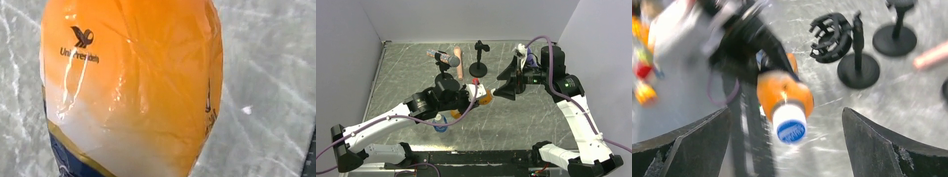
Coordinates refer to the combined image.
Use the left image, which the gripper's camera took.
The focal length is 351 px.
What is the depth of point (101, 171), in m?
0.082
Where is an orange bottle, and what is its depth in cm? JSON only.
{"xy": [132, 77], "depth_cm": 7.6}
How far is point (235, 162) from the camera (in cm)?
38.0
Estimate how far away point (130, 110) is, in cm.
7.7
